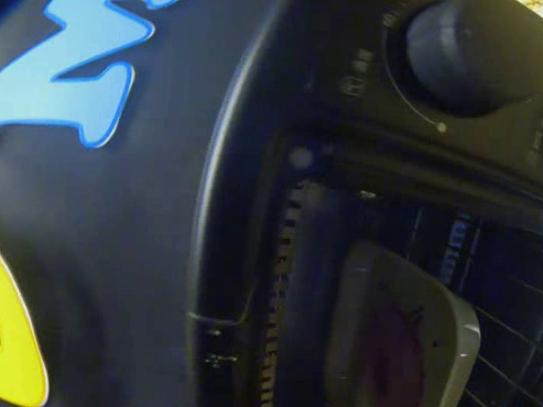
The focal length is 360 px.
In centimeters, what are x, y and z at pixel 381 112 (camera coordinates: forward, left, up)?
(7.4, -2.3, 2.4)

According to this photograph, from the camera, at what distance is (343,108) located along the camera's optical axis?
0.07 metres

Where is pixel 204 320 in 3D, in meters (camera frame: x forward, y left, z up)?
(0.079, 0.017, -0.029)

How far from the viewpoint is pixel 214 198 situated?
74 millimetres

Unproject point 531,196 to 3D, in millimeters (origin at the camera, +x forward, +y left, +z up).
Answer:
(86, -77, 6)

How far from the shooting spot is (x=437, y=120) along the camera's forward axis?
3.00 inches

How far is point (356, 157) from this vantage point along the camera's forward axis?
0.08 metres

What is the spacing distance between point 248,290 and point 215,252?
0.01m

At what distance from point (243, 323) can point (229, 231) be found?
0.03 meters

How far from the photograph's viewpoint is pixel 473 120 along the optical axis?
7.8 centimetres

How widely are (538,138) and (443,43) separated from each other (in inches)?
1.95

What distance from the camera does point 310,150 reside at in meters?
0.08

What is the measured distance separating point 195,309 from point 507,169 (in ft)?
0.30

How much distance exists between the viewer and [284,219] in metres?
0.08

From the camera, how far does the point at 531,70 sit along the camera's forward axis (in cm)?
6.8

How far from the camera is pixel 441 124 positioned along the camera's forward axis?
0.08 m

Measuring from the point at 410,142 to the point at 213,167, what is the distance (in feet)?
0.15

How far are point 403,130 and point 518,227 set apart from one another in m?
0.06
